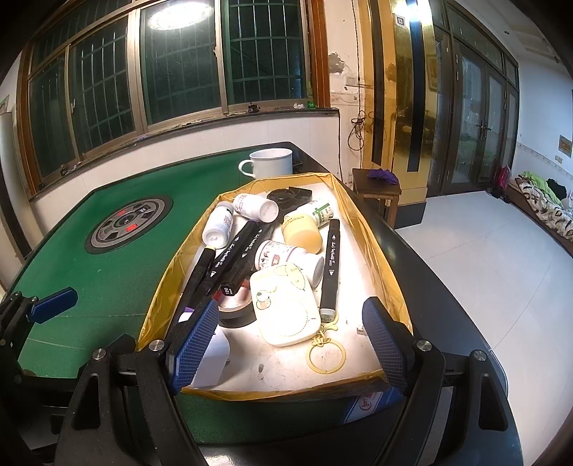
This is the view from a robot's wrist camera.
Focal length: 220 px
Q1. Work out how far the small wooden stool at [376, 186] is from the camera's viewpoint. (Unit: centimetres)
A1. About 111.3cm

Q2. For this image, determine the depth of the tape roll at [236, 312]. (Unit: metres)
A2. About 0.169m

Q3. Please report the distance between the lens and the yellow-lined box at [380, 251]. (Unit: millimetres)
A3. About 155mm

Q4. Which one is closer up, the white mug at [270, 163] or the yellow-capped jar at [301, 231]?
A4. The yellow-capped jar

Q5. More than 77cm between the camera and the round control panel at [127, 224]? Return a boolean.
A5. False

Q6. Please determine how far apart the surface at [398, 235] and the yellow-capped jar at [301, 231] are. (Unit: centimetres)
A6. About 14.3cm

